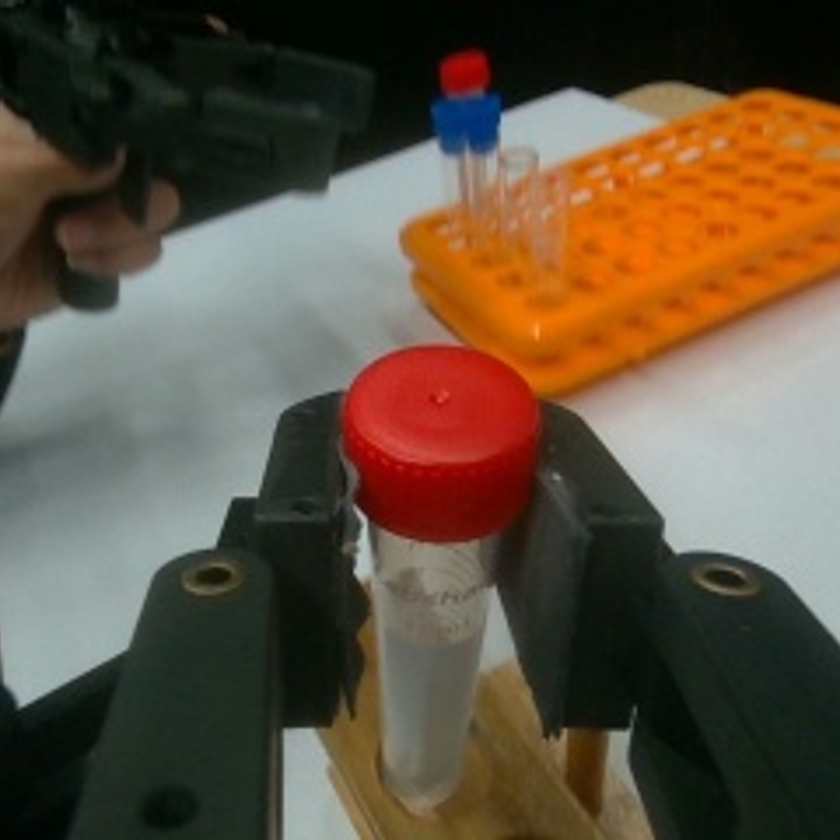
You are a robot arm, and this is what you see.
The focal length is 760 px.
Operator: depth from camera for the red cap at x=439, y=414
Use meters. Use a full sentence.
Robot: From the viewpoint of this photo, the red cap at x=439, y=414 is 0.086 m away.
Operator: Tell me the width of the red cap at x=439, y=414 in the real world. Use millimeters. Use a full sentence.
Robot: The physical width of the red cap at x=439, y=414 comes out to 21 mm.
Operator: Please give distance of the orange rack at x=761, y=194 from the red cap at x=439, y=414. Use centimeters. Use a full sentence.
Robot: distance from the orange rack at x=761, y=194 to the red cap at x=439, y=414 is roughly 33.9 cm
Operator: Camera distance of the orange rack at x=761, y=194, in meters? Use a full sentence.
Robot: Seen from the camera, the orange rack at x=761, y=194 lies at a depth of 0.352 m.
